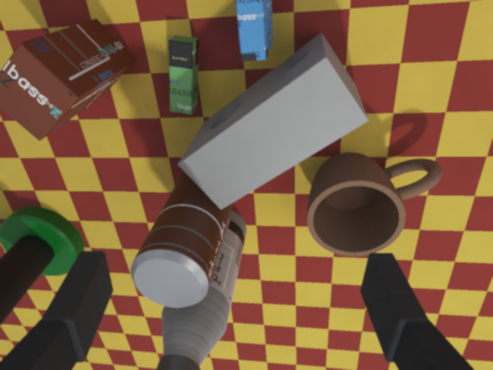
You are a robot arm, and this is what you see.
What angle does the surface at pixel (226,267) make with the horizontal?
~90 degrees
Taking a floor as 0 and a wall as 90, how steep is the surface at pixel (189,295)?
~0 degrees
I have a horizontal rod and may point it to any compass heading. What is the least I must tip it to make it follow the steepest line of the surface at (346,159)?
~80 degrees
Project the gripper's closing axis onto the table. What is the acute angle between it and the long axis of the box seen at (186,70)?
~85 degrees
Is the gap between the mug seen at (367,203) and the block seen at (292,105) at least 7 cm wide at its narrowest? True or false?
false
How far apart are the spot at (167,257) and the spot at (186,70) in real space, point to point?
~14 cm
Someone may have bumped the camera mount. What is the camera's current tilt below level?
~57 degrees
